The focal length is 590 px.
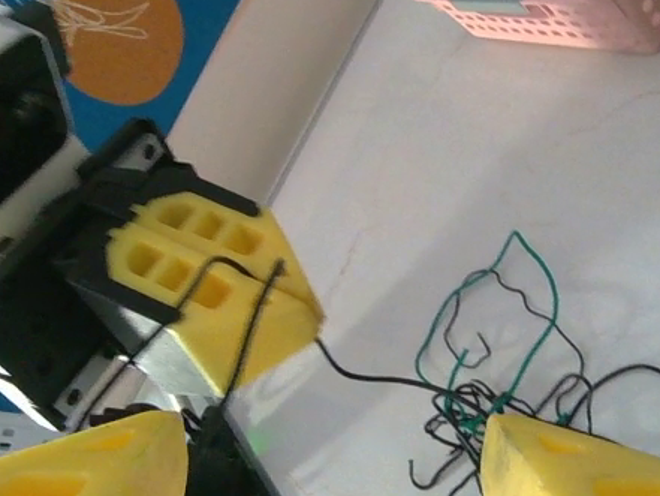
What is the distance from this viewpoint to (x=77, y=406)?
199 millimetres

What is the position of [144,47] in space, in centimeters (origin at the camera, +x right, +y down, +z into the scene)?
(-22.7, -24.5, 70.7)

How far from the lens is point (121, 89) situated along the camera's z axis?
0.710 metres

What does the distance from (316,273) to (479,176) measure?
0.205 meters

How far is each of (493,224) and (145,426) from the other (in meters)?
0.398

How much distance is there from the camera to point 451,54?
1.875ft

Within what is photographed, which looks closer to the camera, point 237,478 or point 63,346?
point 63,346

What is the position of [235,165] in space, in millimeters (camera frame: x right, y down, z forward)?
(-130, -114, 809)

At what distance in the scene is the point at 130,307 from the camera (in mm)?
161

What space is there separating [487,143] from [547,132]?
2.23 inches

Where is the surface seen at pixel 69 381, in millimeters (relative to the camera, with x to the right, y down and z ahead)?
(-86, 44, 193)

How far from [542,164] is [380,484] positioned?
266 mm

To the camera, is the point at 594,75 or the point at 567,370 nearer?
the point at 567,370

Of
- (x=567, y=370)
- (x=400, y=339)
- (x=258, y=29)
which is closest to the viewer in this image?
(x=567, y=370)

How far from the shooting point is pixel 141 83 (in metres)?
0.719

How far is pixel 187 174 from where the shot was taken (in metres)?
0.193

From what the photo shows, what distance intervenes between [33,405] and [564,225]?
34.0 cm

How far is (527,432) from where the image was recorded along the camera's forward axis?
0.083 m

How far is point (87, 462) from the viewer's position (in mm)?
74

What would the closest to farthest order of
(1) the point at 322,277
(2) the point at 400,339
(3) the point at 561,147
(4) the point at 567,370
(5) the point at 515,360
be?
(4) the point at 567,370 → (5) the point at 515,360 → (3) the point at 561,147 → (2) the point at 400,339 → (1) the point at 322,277

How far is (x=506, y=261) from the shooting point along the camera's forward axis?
42.8 cm

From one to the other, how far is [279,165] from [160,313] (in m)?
0.693

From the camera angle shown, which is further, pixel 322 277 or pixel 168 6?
pixel 168 6
